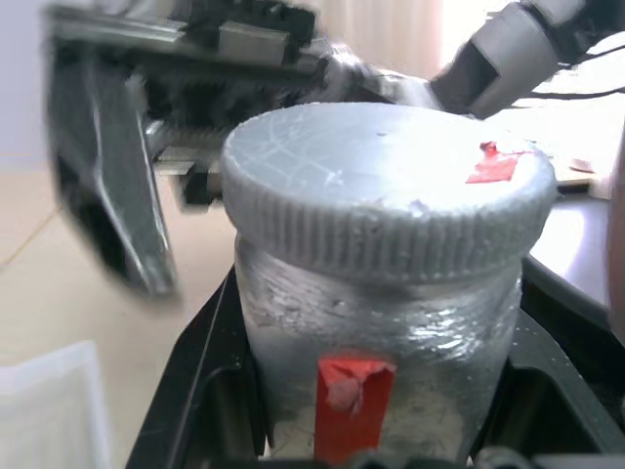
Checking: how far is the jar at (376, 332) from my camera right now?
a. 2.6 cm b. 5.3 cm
b
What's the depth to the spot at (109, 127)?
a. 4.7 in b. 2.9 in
b
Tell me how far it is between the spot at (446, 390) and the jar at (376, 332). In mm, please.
15 mm.
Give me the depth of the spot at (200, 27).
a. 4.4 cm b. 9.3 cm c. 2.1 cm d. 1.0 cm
b
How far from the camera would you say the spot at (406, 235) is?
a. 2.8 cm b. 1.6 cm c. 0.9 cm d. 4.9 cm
d
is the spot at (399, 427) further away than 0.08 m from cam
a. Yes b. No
b
